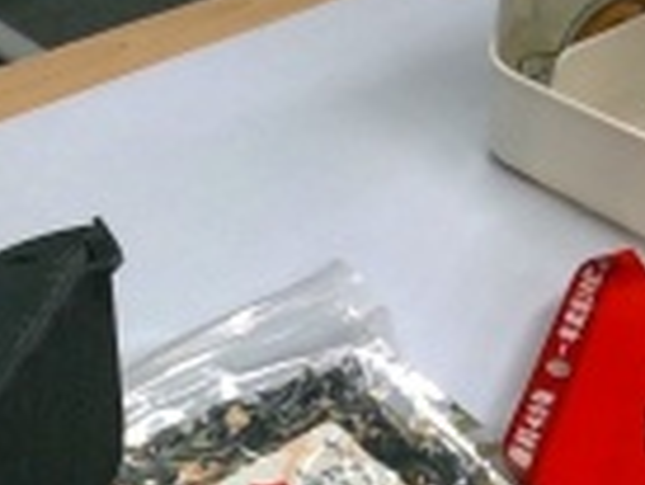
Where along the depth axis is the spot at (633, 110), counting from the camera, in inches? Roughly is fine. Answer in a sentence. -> The range from the camera to the spot at (633, 110) is 20 inches.
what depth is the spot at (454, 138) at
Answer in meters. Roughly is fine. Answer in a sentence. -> Looking through the camera, the spot at (454, 138) is about 0.49 meters away.
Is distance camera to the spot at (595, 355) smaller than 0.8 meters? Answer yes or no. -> yes
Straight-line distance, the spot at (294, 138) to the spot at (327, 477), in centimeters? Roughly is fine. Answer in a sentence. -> Going straight from the spot at (294, 138) to the spot at (327, 477) covers 22 centimeters.
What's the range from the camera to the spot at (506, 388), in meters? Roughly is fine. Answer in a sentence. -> The estimated depth of the spot at (506, 388) from the camera is 0.36 meters.
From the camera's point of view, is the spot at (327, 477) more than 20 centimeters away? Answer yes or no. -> yes
